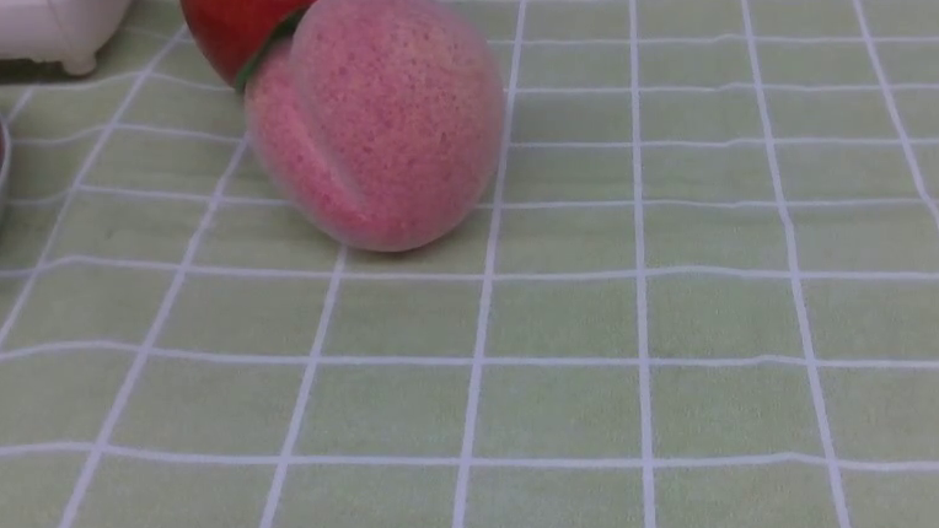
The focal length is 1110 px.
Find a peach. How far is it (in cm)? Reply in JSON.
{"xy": [375, 90], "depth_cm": 31.8}
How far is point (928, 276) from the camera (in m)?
0.34
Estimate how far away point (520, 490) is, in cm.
28.6
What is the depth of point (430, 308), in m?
0.34
